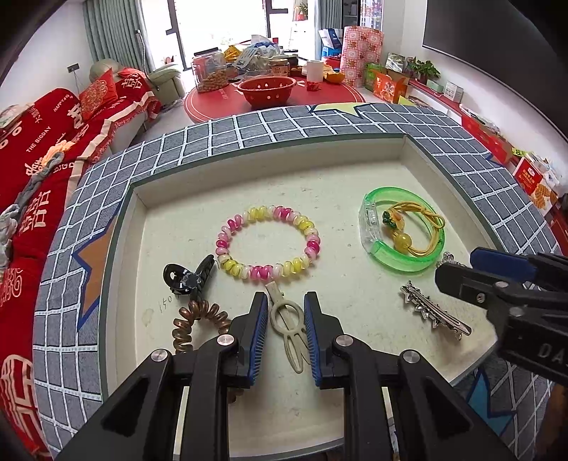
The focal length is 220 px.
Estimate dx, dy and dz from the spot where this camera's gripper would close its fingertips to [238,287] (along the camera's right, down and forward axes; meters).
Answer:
(-0.031, -0.006, 0.008)

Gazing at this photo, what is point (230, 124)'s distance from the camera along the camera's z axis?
0.930 feet

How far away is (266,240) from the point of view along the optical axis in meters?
0.158

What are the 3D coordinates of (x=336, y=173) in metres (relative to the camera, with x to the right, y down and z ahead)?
(0.047, -0.066, 0.199)

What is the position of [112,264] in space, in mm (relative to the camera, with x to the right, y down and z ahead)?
(-126, 16, 122)

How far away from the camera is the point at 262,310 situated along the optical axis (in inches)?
4.10

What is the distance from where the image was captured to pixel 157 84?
1410 millimetres

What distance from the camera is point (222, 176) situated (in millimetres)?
186

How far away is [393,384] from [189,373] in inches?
2.95

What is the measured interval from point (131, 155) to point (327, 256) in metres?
0.337

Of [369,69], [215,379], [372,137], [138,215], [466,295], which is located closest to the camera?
[215,379]

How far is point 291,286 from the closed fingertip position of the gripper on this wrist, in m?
0.011

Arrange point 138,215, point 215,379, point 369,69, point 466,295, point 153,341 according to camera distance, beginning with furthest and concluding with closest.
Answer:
1. point 369,69
2. point 138,215
3. point 153,341
4. point 466,295
5. point 215,379

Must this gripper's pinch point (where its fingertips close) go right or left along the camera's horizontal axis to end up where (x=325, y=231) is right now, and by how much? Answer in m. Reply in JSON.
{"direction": "right", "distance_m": 0.029}

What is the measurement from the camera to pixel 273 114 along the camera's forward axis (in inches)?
11.57

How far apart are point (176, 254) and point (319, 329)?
4.91 inches

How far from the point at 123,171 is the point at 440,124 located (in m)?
0.552

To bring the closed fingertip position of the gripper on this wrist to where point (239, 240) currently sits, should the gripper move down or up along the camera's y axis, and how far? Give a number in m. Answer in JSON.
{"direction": "up", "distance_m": 0.037}

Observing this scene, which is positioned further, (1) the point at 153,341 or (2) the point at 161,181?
(2) the point at 161,181

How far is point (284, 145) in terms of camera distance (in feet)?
0.596

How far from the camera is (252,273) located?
0.135 m

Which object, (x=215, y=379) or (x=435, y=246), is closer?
(x=215, y=379)

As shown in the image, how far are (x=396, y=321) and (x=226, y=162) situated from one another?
0.181 m

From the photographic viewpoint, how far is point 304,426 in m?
0.090

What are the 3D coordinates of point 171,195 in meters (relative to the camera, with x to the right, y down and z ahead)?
(-0.108, -0.045, 0.183)

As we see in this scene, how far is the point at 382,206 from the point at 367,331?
0.320 ft

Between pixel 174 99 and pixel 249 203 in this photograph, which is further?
pixel 174 99
